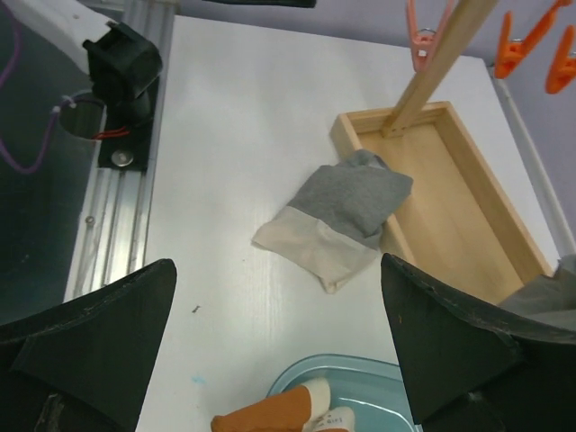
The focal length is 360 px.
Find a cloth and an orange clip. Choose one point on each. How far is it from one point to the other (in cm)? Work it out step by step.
Cloth: pixel (327, 229), depth: about 51.8 cm
Orange clip: pixel (513, 51), depth: about 28.6 cm
Offset across the image: about 19.9 cm
Depth offset = 51.8 - 28.6 = 23.2 cm
Distance = sqrt(offset across the image^2 + depth offset^2) = sqrt(19.9^2 + 23.2^2) = 30.6 cm
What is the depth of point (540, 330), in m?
0.07
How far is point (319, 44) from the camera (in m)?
0.73
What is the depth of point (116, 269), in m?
0.47
